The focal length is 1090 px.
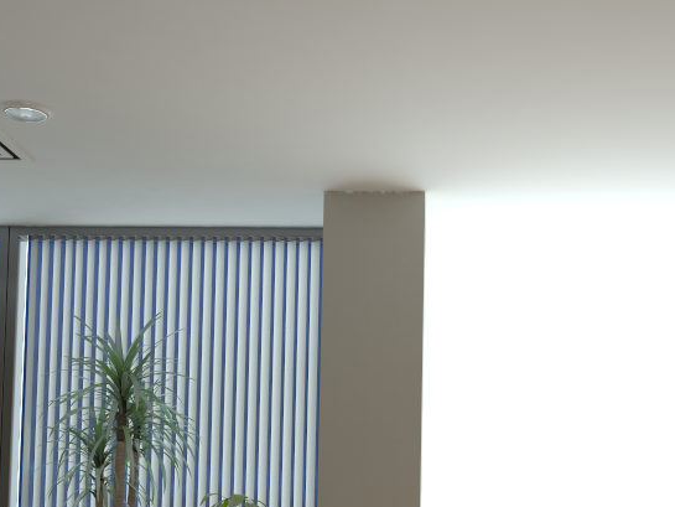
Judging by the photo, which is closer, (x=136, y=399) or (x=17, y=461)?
(x=136, y=399)

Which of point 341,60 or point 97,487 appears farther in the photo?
point 97,487

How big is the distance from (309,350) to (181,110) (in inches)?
96.4

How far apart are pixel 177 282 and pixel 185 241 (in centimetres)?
28

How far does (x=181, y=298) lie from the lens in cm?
760

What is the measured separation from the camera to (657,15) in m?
4.31

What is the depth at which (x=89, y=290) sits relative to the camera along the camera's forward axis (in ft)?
25.1

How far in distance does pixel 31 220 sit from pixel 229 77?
2988mm

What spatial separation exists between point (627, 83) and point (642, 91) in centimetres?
12

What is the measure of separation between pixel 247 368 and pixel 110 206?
138cm

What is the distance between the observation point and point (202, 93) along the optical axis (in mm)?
5236

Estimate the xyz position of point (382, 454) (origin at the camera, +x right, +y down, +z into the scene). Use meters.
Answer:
(0.26, 1.16, 6.28)

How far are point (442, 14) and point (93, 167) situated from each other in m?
2.71

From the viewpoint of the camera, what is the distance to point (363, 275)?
6.53 m

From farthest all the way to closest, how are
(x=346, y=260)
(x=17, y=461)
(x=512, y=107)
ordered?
(x=17, y=461) > (x=346, y=260) > (x=512, y=107)

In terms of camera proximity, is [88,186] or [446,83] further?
[88,186]

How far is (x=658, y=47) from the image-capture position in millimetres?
4584

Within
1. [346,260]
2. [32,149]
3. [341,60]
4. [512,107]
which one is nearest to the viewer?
[341,60]

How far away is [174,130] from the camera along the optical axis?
573cm

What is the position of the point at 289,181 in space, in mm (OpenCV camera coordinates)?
(-277, -404, 6509)

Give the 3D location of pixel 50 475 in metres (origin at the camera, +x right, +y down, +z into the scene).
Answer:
(-1.96, 1.50, 7.37)

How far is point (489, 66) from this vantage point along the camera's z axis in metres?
4.82

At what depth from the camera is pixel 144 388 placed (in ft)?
22.1
